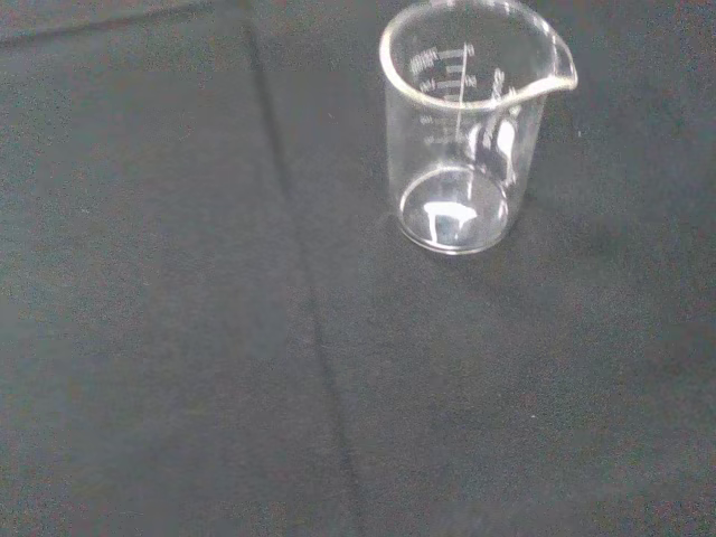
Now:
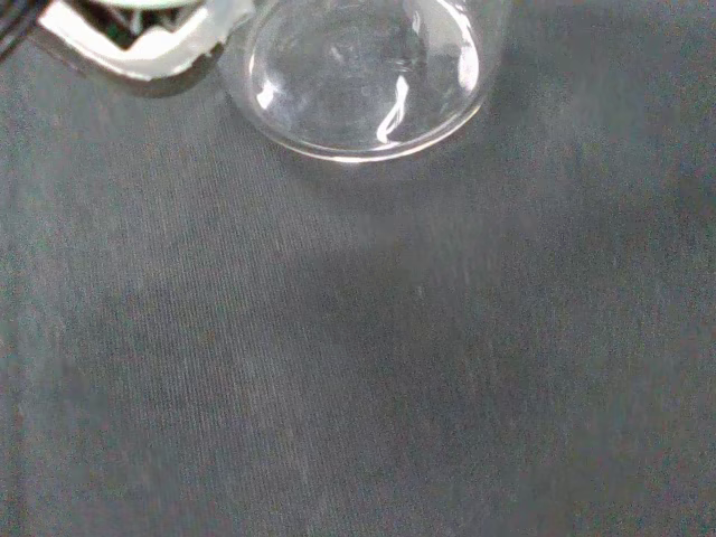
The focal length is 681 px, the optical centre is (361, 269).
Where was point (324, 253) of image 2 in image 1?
[442, 284]
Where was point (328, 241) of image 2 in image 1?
[443, 277]
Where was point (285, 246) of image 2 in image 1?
[422, 280]
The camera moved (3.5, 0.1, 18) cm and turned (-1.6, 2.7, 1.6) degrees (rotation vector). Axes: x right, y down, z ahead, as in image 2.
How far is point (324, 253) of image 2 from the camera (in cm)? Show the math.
Same point in image 1: (442, 284)
Lens distortion: small
With the camera's turn undone = (442, 284) rotated by (1.6, -2.7, -1.6) degrees = (410, 263)
Shift in x = 410 - 324 = 86 px
Pixels from centre = 410 - 361 = 49 px
Depth = (focal length * move right - pixels from centre * move ahead) / shift = (681 * 3.5 - 49 * 18) / 86 = (2383.5 - 882) / 86 = 1501.5 / 86 = 17.5 cm
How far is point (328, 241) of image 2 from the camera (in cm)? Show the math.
Same point in image 1: (443, 277)
Lens distortion: small
With the camera's turn undone = (443, 277) rotated by (1.6, -2.7, -1.6) degrees = (411, 256)
Shift in x = 411 - 328 = 83 px
Pixels from centre = 411 - 361 = 50 px
Depth = (focal length * move right - pixels from centre * move ahead) / shift = (681 * 3.5 - 50 * 18) / 83 = (2383.5 - 900) / 83 = 1483.5 / 83 = 17.9 cm
